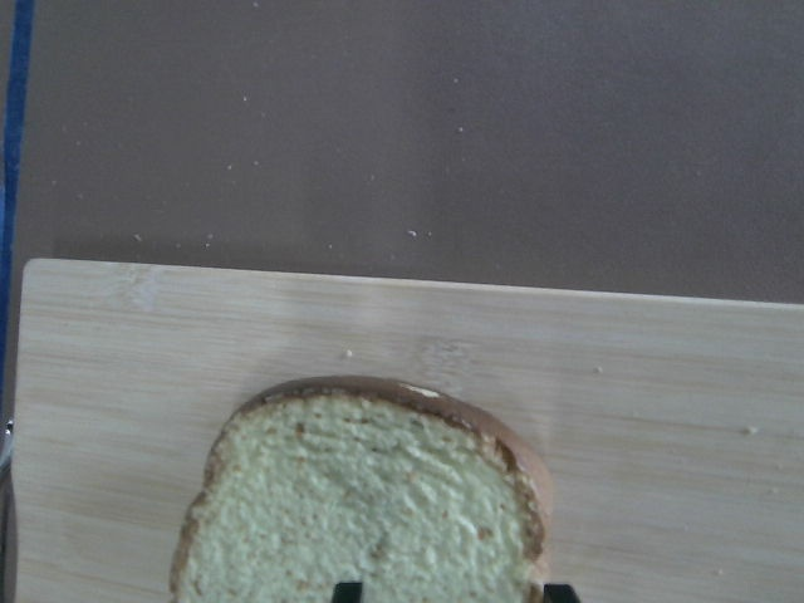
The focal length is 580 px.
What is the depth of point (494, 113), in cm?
19.3
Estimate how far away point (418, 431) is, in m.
0.164
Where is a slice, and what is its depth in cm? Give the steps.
Position in the image: (383, 484)
Edge pixels: (202, 489), (549, 489)
Size in the image = 549 - 202 = 347 px
True size ≈ 10.5 cm
Depth = focal length × true size / size in the image = 580 × 10.5 / 347 = 17.6 cm
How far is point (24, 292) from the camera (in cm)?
22.0
